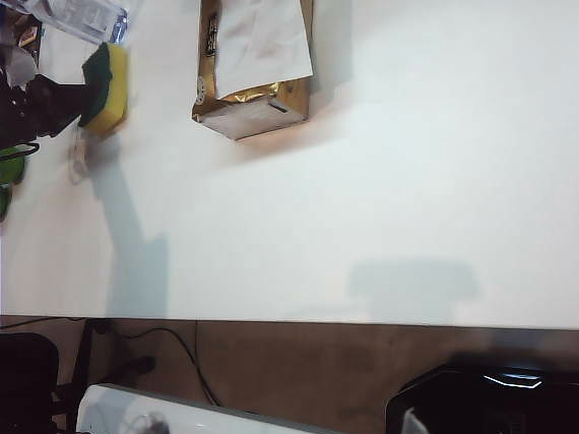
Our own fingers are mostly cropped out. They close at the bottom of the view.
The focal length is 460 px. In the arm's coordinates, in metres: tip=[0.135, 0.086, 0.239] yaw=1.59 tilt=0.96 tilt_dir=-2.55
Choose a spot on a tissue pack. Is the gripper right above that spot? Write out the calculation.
Tissue pack: pixel (274, 106)
Spot straight below the gripper: (555, 374)
Error right in the picture ≈ -0.190 m
Error up in the picture ≈ 0.207 m
Picture right, in the arm's axes = (cos(yaw), sin(yaw)) = (cos(1.59), sin(1.59)) = (-0.019, 1.000)
Picture up, in the arm's axes = (-sin(yaw), cos(yaw)) = (-1.000, -0.019)
Move = error right × picture right + error up × picture up = -0.190 × (-0.019, 1.000) + 0.207 × (-1.000, -0.019) = (-0.203, -0.194) m
New position = tip + move = (0.135, 0.086) + (-0.203, -0.194) = (-0.068, -0.108) m
Distance to move = √((-0.203)² + (-0.194)²) = 0.281 m
Lined up (within 0.02 m)? 0.281 ≥ 0.02, so no
